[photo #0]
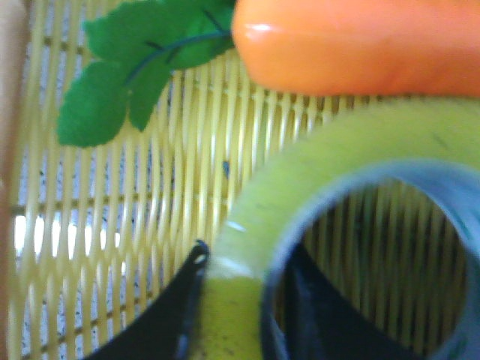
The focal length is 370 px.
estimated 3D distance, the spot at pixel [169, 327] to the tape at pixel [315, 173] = 5.0 centimetres
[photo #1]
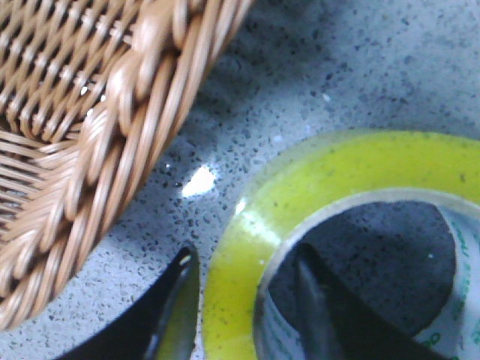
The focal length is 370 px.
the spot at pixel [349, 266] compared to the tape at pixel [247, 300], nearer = the tape at pixel [247, 300]
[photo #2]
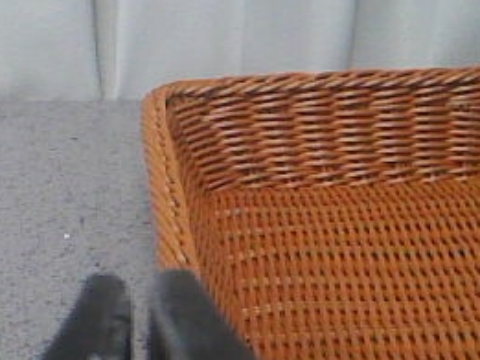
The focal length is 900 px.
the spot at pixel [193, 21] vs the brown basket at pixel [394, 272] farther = the spot at pixel [193, 21]
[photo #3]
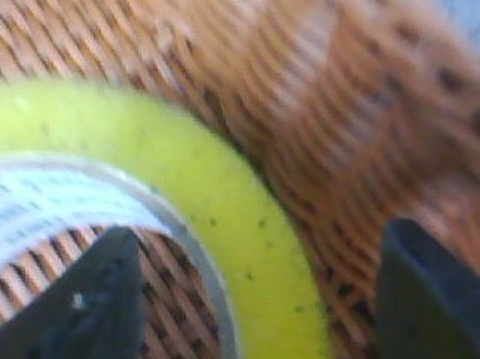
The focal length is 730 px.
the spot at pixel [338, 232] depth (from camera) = 17.5 centimetres
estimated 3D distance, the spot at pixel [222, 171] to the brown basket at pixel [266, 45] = 4.7 centimetres
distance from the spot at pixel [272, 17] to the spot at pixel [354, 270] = 6.3 centimetres
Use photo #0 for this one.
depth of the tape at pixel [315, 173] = 9.4 centimetres
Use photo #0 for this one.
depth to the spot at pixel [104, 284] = 13.5 centimetres
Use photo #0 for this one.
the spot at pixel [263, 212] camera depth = 9.4 centimetres
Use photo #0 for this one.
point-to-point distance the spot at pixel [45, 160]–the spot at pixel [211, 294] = 6.6 centimetres
